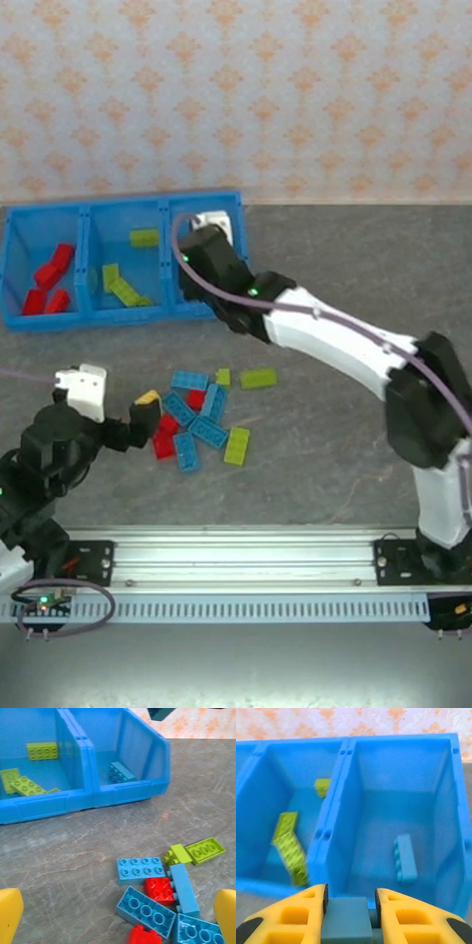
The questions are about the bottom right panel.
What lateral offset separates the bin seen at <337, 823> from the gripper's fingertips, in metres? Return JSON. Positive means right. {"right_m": -0.020}
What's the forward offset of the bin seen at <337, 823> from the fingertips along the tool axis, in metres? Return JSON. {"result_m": 0.137}
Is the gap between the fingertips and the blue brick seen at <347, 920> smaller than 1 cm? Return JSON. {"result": false}
